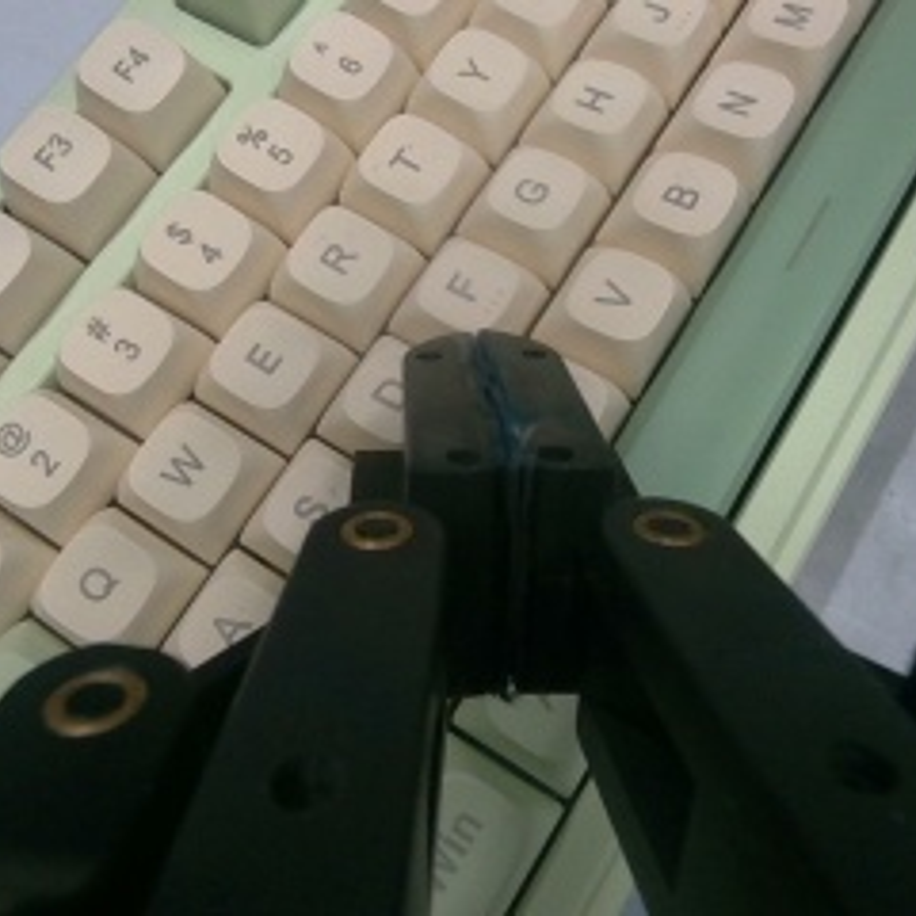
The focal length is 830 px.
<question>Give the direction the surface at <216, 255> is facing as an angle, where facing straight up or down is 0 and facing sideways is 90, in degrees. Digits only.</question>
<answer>12</answer>
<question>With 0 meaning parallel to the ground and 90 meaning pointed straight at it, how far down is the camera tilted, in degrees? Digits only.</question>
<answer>70</answer>
